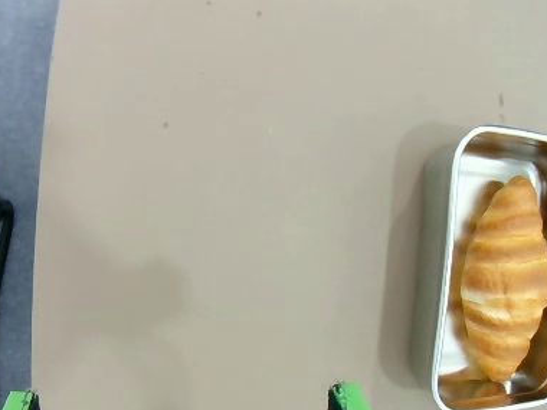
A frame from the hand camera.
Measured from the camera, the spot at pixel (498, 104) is 14.6 in away.
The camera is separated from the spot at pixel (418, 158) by 14.0 in.
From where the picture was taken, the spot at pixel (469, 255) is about 13.8 in away.
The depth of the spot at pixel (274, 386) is 13.3 in.
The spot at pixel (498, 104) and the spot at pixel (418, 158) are 3.4 in apart.
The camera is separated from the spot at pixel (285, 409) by 13.4 in.
